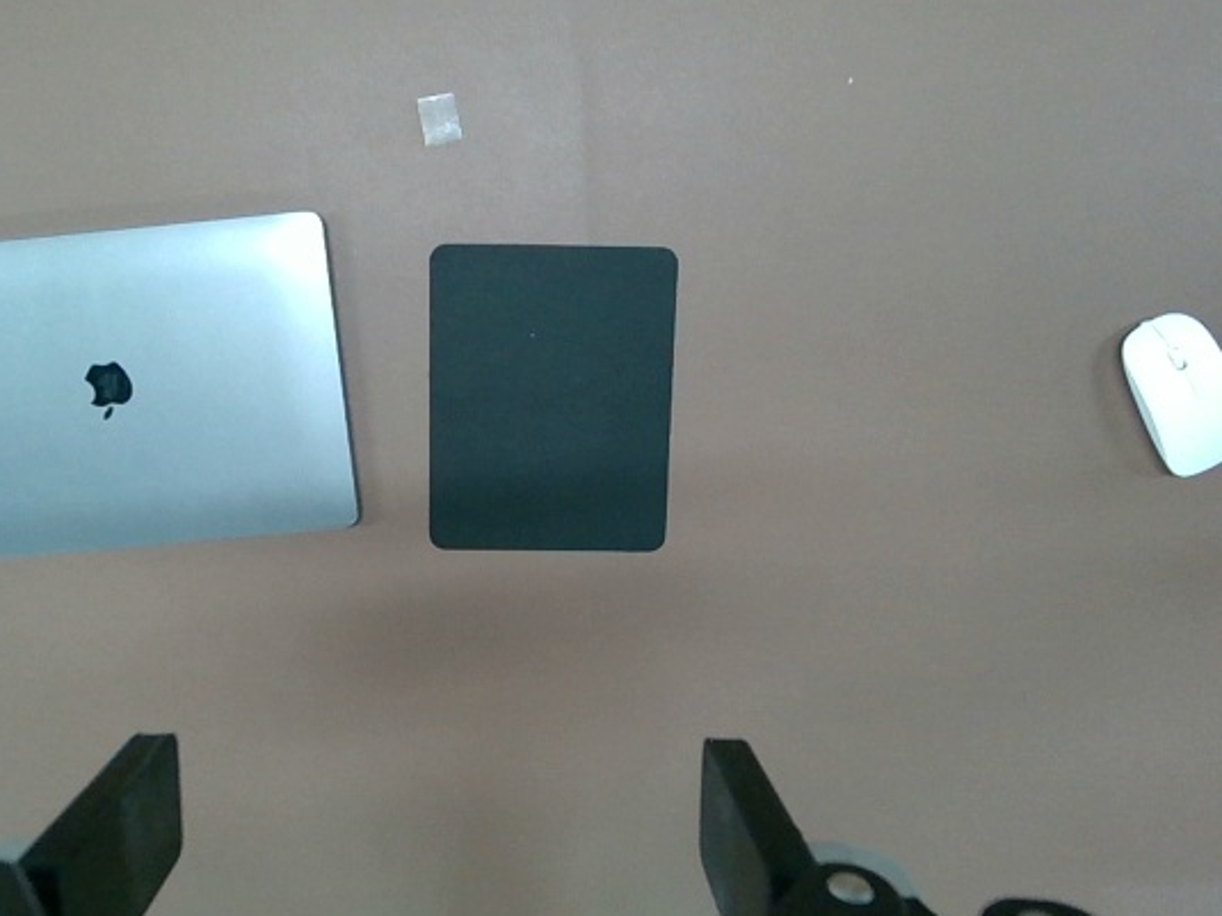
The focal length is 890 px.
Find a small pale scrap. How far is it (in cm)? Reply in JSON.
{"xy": [437, 110], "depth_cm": 57.1}
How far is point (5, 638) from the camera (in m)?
0.627
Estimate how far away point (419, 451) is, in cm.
60.6
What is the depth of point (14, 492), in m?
0.601
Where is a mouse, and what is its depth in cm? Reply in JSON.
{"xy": [1168, 355], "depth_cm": 58.4}
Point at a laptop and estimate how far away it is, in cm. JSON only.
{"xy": [103, 389], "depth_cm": 58.8}
